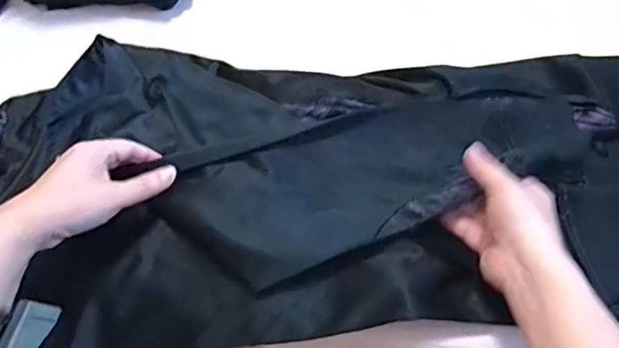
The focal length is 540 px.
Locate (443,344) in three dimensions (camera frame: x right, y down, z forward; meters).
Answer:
(0.125, 0.158, 0.500)

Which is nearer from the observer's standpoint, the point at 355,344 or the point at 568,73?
the point at 355,344

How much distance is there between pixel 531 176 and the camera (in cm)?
51.2

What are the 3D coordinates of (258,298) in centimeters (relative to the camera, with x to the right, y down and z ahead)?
(-4.4, 11.2, 50.6)

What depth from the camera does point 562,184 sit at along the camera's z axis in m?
0.525

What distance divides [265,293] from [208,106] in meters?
0.231

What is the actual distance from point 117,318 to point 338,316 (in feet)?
0.708

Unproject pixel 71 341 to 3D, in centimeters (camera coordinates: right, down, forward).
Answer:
(-22.2, 15.7, 55.1)

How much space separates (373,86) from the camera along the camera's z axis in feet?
1.946

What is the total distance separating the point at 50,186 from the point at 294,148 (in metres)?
0.222

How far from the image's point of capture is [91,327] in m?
0.553

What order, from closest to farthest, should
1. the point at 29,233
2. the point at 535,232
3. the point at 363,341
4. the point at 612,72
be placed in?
the point at 535,232 → the point at 29,233 → the point at 363,341 → the point at 612,72

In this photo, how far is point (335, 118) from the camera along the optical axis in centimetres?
58.0

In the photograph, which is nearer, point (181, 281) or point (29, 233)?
point (29, 233)

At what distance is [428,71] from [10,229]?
42.5cm

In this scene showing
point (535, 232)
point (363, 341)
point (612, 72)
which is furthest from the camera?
point (612, 72)

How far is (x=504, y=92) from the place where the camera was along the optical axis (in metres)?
0.572

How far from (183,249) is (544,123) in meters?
0.391

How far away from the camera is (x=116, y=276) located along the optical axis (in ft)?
1.827

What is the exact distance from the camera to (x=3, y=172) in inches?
23.33

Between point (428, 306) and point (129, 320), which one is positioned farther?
point (129, 320)

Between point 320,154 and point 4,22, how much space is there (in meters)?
0.479

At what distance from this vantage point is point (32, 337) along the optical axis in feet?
1.397
